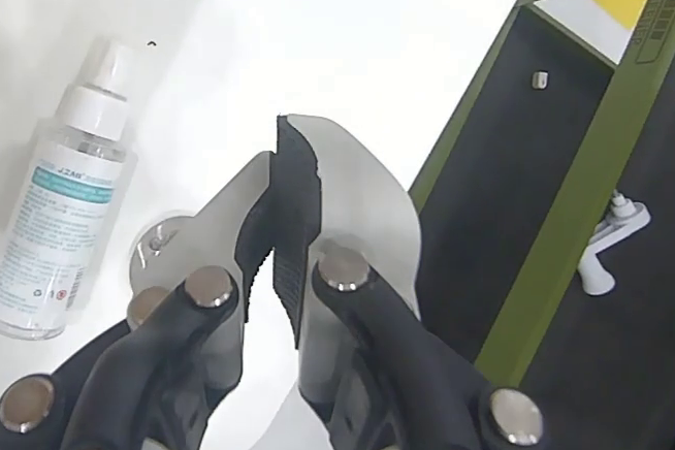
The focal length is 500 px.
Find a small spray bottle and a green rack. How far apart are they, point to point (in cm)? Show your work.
Small spray bottle: at (63, 206), depth ≈ 22.1 cm
Green rack: at (633, 85), depth ≈ 51.3 cm
Gap across the image ≈ 48.4 cm
Depth gap = 51.3 − 22.1 = 29.2 cm
Straight-line distance = √(gap across the image² + depth gap²) = √(48.4² + 29.2²) = 56.5 cm
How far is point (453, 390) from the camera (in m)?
0.07
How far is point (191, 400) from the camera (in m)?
0.08
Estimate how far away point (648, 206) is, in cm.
55.4
